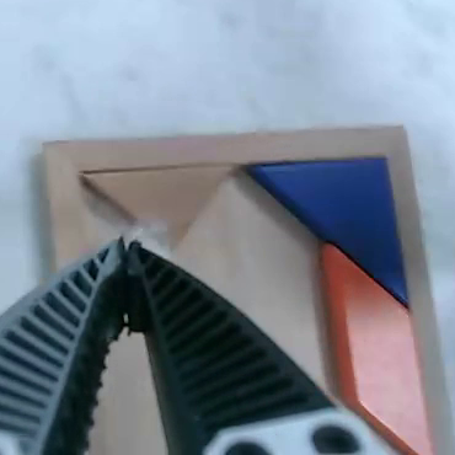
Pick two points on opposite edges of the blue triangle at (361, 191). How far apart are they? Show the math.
Real size ≈ 3.4 cm
Opposite edges: (323, 240), (385, 162)
Size in pixels = √((385 − 323)² + (240 − 162)²) = 100 px
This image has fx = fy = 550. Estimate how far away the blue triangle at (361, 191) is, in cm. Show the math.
Depth = focal length × real size ÷ size in pixels = 550 × 3.4 ÷ 100 = 18.7 cm
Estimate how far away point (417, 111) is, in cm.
19.9
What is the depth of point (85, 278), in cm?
11.1
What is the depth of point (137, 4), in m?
0.182
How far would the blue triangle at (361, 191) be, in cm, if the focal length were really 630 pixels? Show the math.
Depth = focal length × real size ÷ size in pixels = 630 × 3.4 ÷ 100 = 21.4 cm
